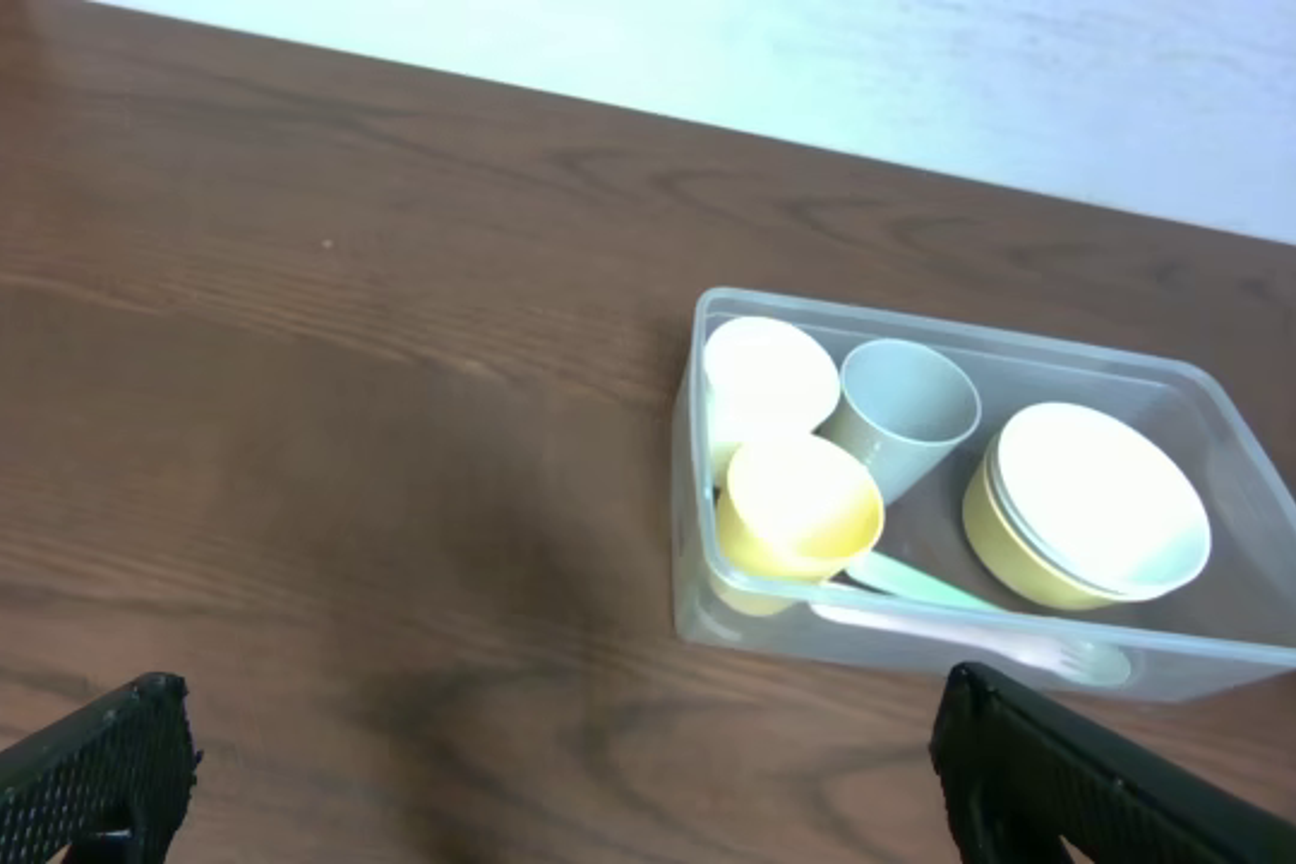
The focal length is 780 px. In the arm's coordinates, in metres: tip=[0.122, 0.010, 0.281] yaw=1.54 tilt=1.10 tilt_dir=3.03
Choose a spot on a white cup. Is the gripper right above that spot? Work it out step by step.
White cup: pixel (774, 380)
Where the gripper would land: below the picture
Offset right in the picture ≈ 0.156 m
Offset up in the picture ≈ 0.247 m
Picture right, in the arm's axes = (cos(yaw), sin(yaw)) = (cos(1.54), sin(1.54)) = (0.031, 1.000)
Picture up, in the arm's axes = (-sin(yaw), cos(yaw)) = (-1.000, 0.031)
Move = offset right × picture right + offset up × picture up = 0.156 × (0.031, 1.000) + 0.247 × (-1.000, 0.031) = (-0.242, 0.164) m
New position = tip + move = (0.122, 0.010) + (-0.242, 0.164) = (-0.120, 0.174) m
Distance to move = √((-0.242)² + 0.164²) = 0.292 m
Lined up (within 0.02 m)? 0.292 ≥ 0.02, so no
